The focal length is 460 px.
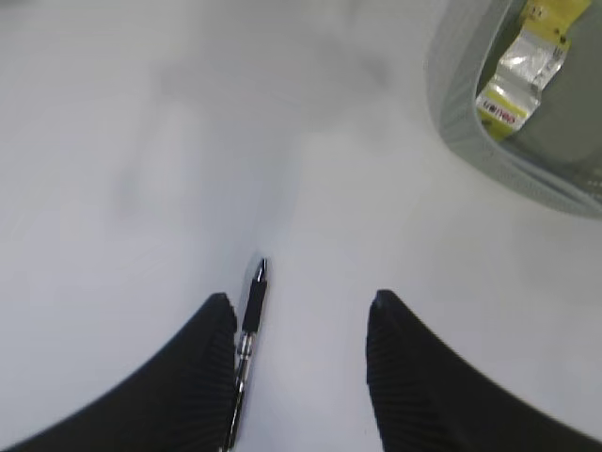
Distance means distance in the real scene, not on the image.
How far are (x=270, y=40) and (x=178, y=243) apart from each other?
167mm

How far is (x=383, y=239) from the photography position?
1.142ft

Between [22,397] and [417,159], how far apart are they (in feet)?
1.10

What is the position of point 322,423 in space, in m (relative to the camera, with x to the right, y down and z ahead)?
(0.014, 0.159, 0.343)

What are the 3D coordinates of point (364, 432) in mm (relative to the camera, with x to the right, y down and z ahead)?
(46, 166, 344)

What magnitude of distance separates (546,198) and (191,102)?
0.26 meters

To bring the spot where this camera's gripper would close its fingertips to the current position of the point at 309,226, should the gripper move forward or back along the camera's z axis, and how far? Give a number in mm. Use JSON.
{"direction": "forward", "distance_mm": 224}

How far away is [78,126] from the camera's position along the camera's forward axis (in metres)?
0.34

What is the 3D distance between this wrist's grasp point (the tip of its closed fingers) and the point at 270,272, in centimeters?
22.4

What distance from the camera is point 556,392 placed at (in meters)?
0.35

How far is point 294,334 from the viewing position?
1.122ft

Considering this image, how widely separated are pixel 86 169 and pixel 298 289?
17.8 cm

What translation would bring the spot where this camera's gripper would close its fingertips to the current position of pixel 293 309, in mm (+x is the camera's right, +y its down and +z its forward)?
(-5, 50, 221)

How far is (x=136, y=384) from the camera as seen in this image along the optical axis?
7.5 centimetres

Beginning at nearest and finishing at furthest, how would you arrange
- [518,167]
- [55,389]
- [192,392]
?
1. [192,392]
2. [518,167]
3. [55,389]

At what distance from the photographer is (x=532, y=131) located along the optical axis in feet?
1.16

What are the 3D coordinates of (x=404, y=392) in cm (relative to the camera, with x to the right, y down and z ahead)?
(1.9, 3.5, 8.7)

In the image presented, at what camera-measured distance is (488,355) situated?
0.35 meters

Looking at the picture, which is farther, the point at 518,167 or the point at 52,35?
the point at 52,35

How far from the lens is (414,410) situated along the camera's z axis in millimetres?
81

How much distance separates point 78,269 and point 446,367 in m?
0.31

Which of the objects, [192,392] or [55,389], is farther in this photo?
[55,389]

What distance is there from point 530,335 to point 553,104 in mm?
176

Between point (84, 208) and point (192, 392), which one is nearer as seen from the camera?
point (192, 392)

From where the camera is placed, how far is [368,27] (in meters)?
0.35

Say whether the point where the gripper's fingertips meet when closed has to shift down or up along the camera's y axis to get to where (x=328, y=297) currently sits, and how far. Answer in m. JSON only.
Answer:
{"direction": "down", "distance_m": 0.041}

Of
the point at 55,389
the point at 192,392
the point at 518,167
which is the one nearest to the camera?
the point at 192,392
